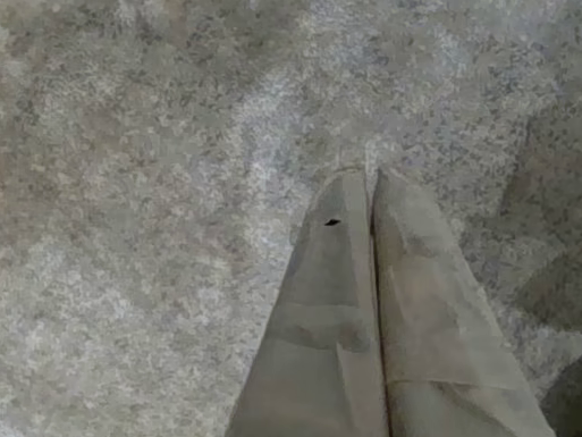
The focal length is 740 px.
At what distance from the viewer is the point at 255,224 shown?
48.8 centimetres

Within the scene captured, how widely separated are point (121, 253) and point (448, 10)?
26.3 cm

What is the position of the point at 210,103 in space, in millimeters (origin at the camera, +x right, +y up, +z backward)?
(-51, 71, -464)

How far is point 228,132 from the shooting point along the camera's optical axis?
1.538 ft

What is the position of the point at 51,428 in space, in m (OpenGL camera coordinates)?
(-0.181, -0.159, -0.551)

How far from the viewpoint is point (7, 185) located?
0.489 metres

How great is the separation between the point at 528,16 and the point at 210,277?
0.858 feet

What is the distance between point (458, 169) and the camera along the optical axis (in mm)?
468

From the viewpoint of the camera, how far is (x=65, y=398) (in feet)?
1.778

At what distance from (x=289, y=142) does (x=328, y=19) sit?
0.260 feet

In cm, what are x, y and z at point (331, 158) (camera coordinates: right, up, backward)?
(2.6, 3.8, -47.0)

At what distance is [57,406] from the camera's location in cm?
54.5

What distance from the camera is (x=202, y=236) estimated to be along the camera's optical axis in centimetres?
49.3

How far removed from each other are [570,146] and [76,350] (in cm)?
36.4

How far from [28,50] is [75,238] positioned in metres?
0.126

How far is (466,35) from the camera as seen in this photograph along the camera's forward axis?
1.445 feet

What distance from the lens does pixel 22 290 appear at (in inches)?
20.25
